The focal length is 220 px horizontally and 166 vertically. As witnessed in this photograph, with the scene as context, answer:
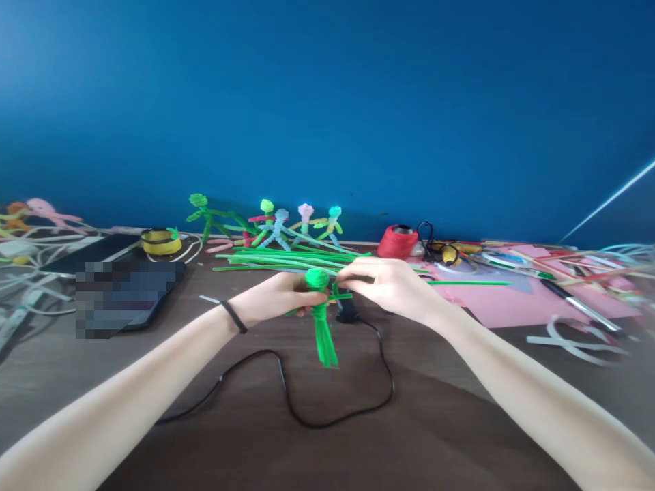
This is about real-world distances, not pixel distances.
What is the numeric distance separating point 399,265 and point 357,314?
145 mm

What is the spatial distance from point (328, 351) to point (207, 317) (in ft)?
0.453

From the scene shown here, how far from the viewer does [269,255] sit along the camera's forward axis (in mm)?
436

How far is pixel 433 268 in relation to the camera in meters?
0.463

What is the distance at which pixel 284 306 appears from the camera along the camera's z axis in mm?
210

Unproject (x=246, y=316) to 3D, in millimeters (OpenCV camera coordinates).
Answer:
(-75, 87, 199)

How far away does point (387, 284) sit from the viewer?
0.220m

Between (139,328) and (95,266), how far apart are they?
0.748 feet

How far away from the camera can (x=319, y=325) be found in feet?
0.816

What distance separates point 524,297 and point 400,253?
0.237m

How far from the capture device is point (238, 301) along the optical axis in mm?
204

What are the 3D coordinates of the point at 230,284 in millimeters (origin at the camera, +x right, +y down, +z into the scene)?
(-168, 90, 372)

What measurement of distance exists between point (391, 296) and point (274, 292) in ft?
0.384

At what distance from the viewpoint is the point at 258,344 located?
273 millimetres

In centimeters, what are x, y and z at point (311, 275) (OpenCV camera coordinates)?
(-1.9, 4.5, 24.8)

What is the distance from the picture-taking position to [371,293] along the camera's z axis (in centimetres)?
23.2

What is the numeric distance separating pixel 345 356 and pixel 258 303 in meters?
0.160

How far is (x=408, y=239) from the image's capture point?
439 millimetres
